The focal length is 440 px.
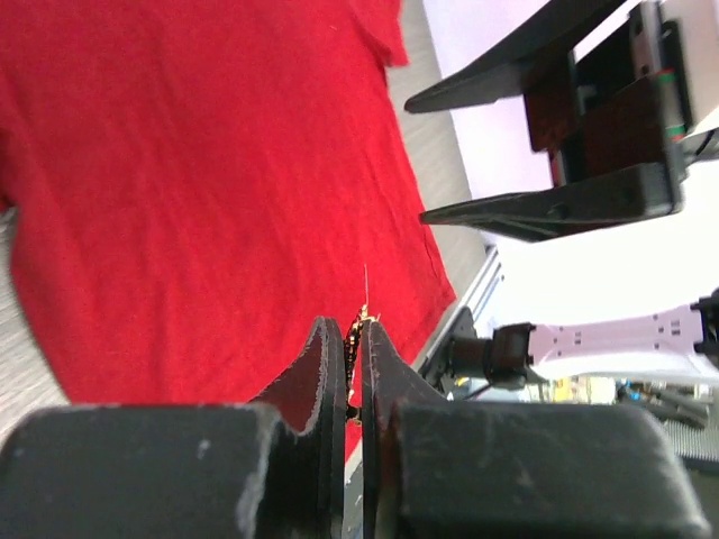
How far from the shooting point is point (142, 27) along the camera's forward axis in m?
0.315

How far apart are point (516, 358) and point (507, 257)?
1.169ft

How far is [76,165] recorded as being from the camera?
27.3 cm

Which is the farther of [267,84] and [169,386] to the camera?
[267,84]

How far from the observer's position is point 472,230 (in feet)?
2.678

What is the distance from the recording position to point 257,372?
1.259 feet

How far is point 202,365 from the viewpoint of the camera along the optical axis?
0.340 m

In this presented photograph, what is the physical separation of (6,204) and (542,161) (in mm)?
750

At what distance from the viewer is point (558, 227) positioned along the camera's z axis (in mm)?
244

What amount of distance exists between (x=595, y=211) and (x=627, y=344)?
366mm

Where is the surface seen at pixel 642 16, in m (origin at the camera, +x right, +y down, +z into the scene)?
(0.123, -0.112, 0.191)

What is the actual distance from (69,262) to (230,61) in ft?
0.719

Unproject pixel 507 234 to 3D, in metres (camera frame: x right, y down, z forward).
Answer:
(0.089, -0.023, 0.269)

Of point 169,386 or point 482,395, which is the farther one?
point 482,395

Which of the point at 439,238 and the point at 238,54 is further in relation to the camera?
the point at 439,238

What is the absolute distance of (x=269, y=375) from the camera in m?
0.394

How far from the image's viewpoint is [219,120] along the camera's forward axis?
0.366 metres

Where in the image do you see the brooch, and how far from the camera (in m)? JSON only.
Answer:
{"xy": [360, 322], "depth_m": 0.137}
